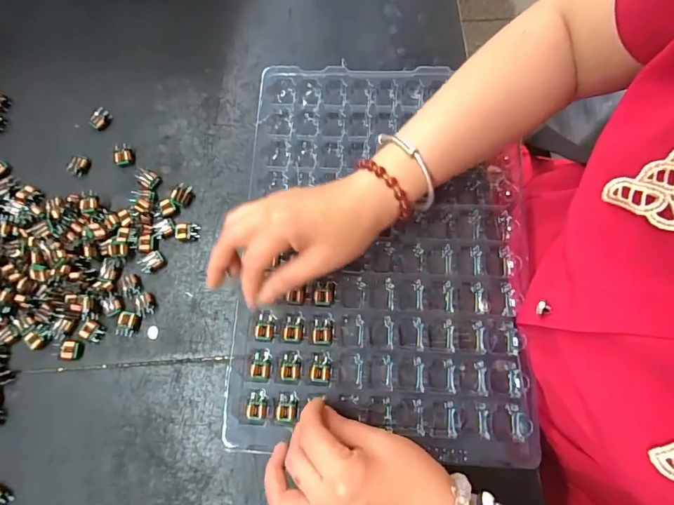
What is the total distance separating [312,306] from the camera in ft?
1.09

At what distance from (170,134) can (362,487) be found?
13.62 inches

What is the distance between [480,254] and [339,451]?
0.618 ft

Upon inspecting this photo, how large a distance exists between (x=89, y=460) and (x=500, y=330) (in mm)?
346

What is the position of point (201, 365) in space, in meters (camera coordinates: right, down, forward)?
(-0.113, 0.094, 0.335)

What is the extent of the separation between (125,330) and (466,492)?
0.935 ft

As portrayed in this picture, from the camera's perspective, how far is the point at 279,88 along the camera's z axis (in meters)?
0.39

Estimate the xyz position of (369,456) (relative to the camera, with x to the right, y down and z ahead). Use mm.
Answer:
(20, 128, 250)

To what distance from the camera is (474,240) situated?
33.6 cm

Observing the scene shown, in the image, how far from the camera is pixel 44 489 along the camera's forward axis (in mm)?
317

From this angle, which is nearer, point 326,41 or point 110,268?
point 110,268

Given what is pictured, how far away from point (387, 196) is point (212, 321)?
18.3 centimetres

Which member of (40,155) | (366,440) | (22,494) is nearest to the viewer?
(366,440)

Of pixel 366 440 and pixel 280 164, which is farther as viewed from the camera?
pixel 280 164

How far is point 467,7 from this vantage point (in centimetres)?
122.3

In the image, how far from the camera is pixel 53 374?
33.9cm

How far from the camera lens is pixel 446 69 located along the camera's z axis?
37.2cm

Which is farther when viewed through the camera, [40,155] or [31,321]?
[40,155]

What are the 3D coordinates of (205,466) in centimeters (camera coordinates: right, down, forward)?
(-10.4, 16.9, 31.6)

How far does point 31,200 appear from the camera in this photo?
14.41 inches

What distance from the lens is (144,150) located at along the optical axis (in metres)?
0.39

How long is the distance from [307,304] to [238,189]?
12.9 cm

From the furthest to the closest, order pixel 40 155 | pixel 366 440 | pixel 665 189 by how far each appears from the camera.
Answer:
pixel 40 155, pixel 366 440, pixel 665 189
